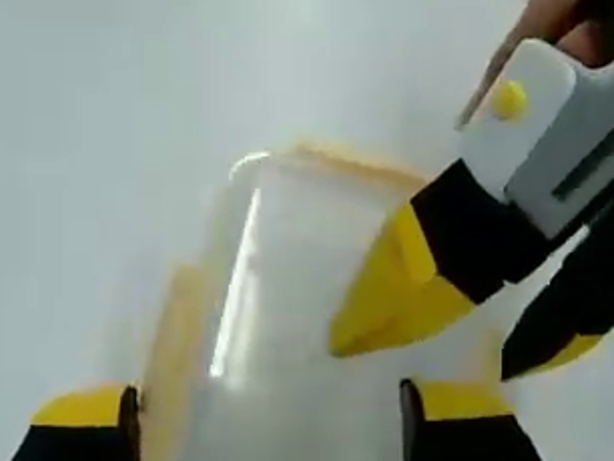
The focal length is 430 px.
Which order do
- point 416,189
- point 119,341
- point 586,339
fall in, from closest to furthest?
1. point 586,339
2. point 119,341
3. point 416,189

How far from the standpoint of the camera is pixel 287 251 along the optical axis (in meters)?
0.222

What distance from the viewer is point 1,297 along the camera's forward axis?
172 millimetres

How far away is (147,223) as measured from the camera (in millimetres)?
208

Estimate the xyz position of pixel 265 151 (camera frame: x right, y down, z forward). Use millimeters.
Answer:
(-24, -45, 242)

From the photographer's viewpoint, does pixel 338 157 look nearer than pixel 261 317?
No

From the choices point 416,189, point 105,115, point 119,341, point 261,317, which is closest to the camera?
point 119,341

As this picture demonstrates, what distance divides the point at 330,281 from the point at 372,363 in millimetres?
48

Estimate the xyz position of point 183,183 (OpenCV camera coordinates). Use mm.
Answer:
(-66, -25, 221)

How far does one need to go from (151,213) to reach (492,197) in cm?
17.5

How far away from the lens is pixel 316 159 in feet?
0.814

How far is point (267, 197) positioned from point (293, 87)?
0.084 meters

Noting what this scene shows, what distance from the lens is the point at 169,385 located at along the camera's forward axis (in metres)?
0.181

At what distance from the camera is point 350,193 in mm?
245

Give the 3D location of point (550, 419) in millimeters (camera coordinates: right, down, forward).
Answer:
(155, 122, 218)

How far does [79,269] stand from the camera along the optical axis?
189 mm

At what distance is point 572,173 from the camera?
0.233 feet

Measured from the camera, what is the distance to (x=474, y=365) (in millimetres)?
221

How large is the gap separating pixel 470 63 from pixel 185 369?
31.8cm

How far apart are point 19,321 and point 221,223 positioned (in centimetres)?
11.8

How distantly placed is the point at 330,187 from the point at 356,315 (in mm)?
144

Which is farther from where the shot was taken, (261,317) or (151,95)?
(151,95)

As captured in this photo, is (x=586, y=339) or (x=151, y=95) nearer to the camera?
(x=586, y=339)
